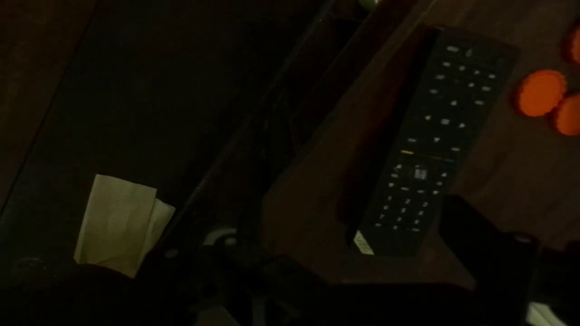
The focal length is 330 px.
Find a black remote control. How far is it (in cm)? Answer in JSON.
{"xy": [466, 67], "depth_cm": 19.0}
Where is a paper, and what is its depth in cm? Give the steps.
Pixel: (128, 216)
Edge pixels: (84, 216), (158, 237)
Apparent size = √((158 − 84)² + (237 − 216)²) = 77 px
True size ≈ 11.6 cm
Distance from the camera = focal length × true size ÷ apparent size = 330 × 11.6 ÷ 77 = 49.7 cm
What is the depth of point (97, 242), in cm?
53.9
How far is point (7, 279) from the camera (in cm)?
55.5
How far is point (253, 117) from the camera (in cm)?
47.3
